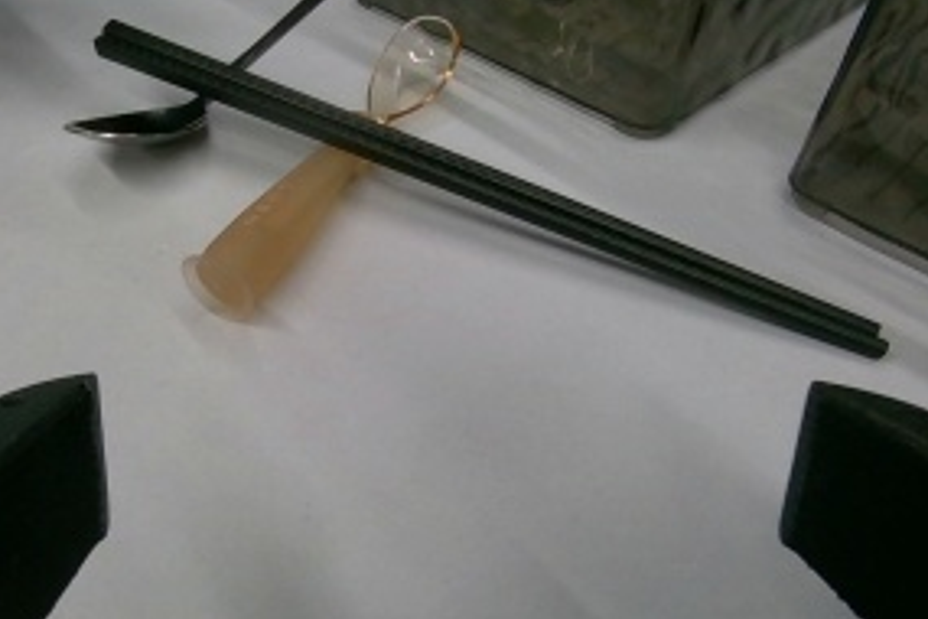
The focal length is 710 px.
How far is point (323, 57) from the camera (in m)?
0.26
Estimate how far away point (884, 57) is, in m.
0.15
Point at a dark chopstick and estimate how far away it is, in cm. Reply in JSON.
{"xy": [128, 43], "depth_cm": 22.2}
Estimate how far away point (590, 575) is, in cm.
13.1
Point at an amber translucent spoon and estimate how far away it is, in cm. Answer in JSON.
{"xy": [236, 272], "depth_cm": 17.5}
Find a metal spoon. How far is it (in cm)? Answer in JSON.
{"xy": [154, 125], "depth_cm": 22.4}
